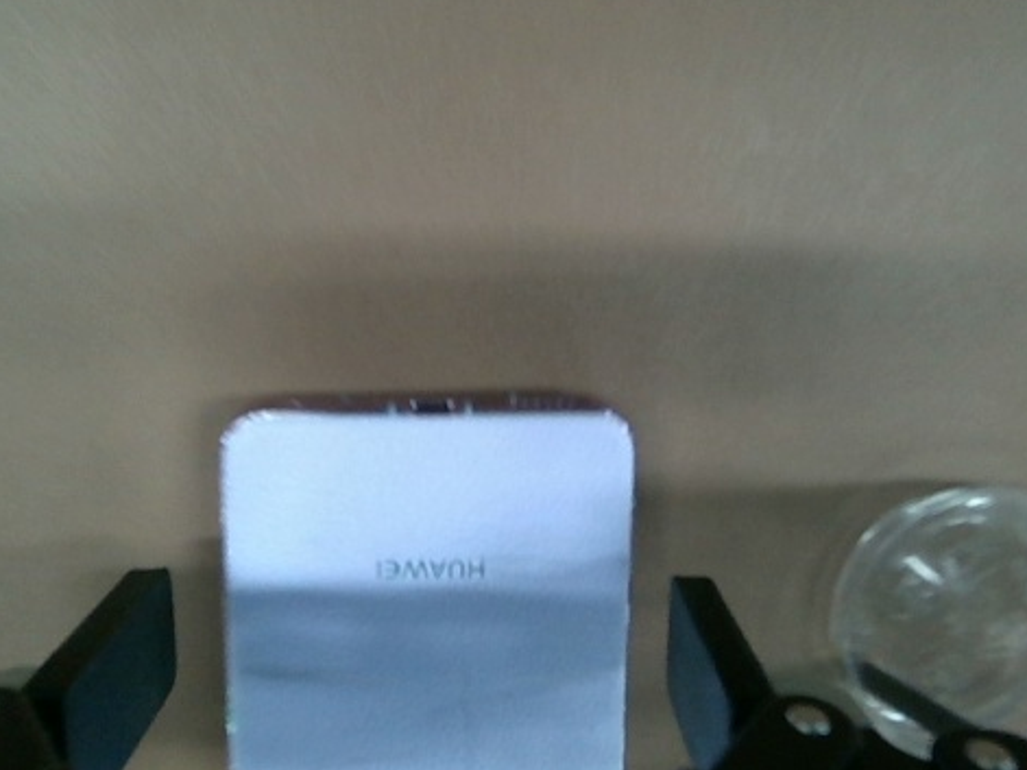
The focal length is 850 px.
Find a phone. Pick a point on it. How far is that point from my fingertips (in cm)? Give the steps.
Where the fingertips would meet: pixel (429, 596), depth ≈ 16.4 cm
Phone: pixel (428, 546), depth ≈ 15.4 cm
Ahead = object depth − fingertip depth = 15.4 − 16.4 = -1.0 cm
Right of the fingertips ≈ 0.0 cm
Down from the fingertips ≈ -1.3 cm
Straight-line distance = √(ahead² + right² + down²) = √((-1.0)² + 0.0² + (-1.3)²) = 1.6 cm
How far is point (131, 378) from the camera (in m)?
0.162
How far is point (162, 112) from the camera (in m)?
0.158
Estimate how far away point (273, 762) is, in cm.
15.5
